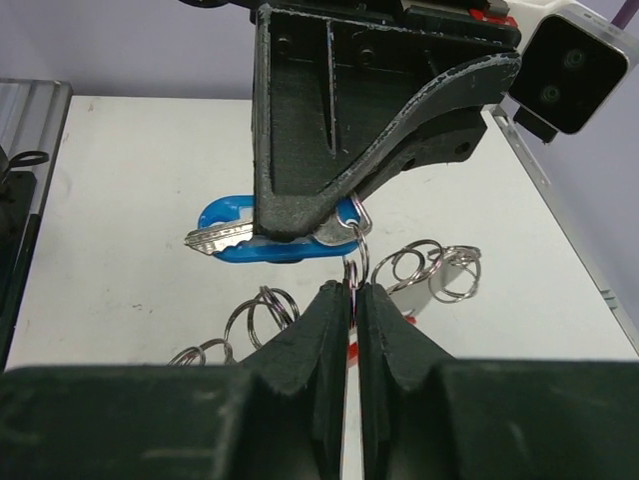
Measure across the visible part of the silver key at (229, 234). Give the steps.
True size ≈ 1.7 cm
Endpoints: (188, 245), (252, 229)
Size in the image = √((252 − 188)² + (245 − 229)²) = 66 px
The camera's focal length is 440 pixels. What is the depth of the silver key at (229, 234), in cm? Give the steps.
Distance from the camera = focal length × true size / size in the image = 440 × 1.7 / 66 = 11.3 cm
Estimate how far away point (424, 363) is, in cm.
7.9
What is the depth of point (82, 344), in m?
0.423
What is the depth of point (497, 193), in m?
0.689
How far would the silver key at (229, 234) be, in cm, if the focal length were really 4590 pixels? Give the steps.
Distance from the camera = focal length × true size / size in the image = 4590 × 1.7 / 66 = 118.2 cm
